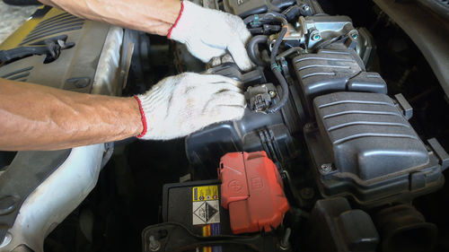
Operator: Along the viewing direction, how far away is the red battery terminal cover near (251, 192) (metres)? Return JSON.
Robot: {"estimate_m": 0.550}
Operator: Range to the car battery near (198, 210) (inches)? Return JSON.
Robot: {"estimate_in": 22.9}
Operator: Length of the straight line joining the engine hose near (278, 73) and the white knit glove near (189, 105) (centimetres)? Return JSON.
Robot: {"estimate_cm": 16.8}
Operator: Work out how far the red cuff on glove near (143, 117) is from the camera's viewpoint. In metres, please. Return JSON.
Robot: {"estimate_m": 0.669}
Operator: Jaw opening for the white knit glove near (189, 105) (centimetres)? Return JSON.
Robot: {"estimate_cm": 10.3}
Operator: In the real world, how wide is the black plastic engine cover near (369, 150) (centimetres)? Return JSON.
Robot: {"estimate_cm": 20.9}
